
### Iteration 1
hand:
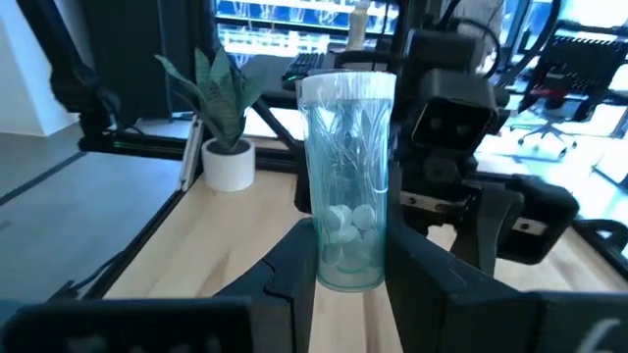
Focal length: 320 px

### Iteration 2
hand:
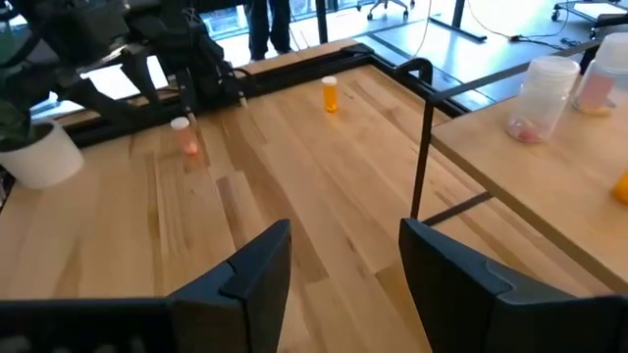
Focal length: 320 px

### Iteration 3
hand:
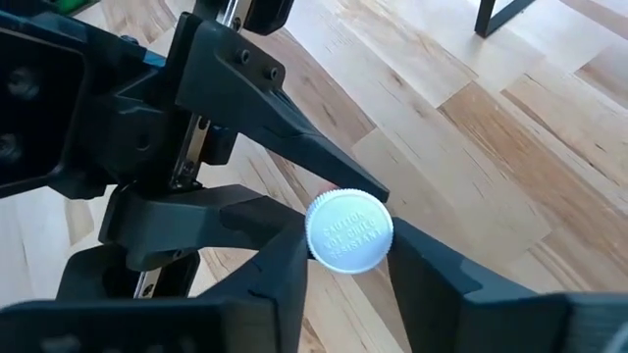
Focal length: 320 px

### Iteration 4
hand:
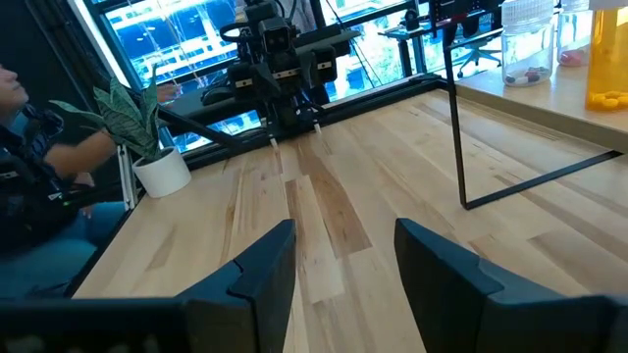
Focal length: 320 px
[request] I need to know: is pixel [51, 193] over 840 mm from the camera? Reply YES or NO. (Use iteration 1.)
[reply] YES.
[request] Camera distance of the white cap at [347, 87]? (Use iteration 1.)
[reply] In camera coordinates, the white cap at [347, 87] has a depth of 86 mm.
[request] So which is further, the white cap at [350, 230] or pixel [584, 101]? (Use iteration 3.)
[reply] Out of the white cap at [350, 230] and pixel [584, 101], the one further from the camera is pixel [584, 101].
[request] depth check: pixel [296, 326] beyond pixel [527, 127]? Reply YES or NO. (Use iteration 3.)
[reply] NO.
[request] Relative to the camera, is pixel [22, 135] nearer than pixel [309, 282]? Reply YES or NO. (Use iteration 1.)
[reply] NO.
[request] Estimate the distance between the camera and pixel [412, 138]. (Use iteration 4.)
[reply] The distance from the camera to pixel [412, 138] comes out to 551 mm.
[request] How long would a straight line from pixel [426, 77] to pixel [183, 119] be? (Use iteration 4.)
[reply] A straight line from pixel [426, 77] to pixel [183, 119] would be 581 mm long.
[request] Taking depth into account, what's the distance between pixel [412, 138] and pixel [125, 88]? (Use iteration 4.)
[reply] As the crow flies, pixel [412, 138] to pixel [125, 88] is 557 mm.
